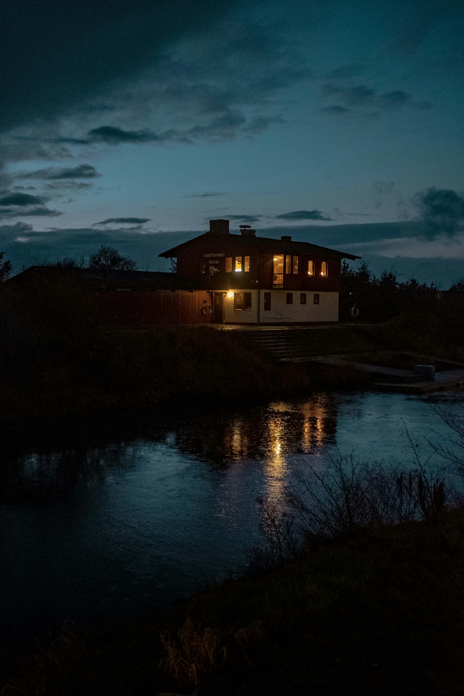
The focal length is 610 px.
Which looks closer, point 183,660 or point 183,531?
point 183,660

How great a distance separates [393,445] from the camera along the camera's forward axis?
17.2 metres

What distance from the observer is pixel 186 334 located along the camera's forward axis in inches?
1209

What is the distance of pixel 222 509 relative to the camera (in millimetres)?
11484

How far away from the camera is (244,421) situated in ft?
69.9

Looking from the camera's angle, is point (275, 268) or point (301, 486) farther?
point (275, 268)

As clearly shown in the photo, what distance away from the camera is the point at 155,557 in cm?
920

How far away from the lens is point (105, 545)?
9727 millimetres

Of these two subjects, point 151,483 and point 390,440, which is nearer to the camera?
point 151,483

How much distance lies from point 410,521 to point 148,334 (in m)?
21.8

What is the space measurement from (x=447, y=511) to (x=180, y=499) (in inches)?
209

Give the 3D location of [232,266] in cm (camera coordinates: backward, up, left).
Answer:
(-4794, 644, -6)

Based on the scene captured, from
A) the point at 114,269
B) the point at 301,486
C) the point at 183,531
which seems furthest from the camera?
the point at 114,269

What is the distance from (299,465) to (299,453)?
1314mm

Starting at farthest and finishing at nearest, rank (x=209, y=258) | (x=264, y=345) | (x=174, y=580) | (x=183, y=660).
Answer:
(x=209, y=258), (x=264, y=345), (x=174, y=580), (x=183, y=660)

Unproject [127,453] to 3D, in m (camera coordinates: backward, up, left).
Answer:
(-16.45, -2.85, 2.83)

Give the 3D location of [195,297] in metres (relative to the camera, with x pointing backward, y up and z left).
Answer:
(-43.25, 3.63, 2.60)

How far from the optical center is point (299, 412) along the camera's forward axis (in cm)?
2298

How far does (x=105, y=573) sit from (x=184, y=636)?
3.78m

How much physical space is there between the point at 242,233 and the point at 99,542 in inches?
1770

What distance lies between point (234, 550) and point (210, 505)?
8.07 ft

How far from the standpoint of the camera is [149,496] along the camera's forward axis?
12.5m

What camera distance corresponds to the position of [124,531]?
10.4 metres
